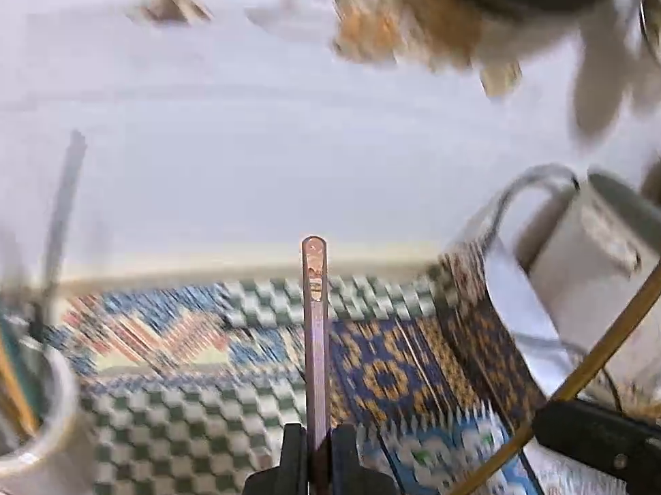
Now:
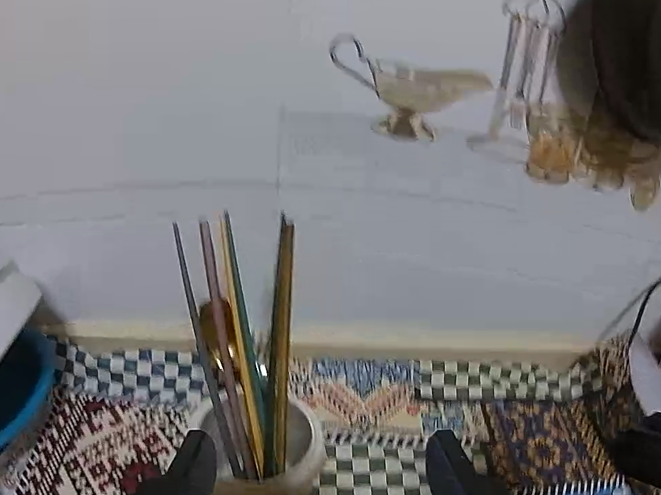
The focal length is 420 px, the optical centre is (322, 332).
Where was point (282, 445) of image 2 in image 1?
[43, 406]
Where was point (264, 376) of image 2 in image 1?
[20, 326]
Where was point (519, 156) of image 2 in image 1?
[326, 33]
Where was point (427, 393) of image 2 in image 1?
[238, 320]
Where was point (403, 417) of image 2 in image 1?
[208, 352]
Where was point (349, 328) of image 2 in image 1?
[140, 255]
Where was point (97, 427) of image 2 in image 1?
out of view
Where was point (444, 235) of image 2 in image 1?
[233, 133]
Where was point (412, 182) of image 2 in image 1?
[185, 73]
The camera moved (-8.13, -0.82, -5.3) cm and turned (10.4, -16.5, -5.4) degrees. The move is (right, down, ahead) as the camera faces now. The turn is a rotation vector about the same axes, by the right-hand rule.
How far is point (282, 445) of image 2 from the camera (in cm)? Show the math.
Match in image 1: (43, 406)
Lens distortion: too large to triangulate
Depth by eye ≈ 29.6 cm
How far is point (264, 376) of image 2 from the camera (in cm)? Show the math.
Match in image 1: (20, 326)
Lens distortion: too large to triangulate
Depth by eye ≈ 30.3 cm
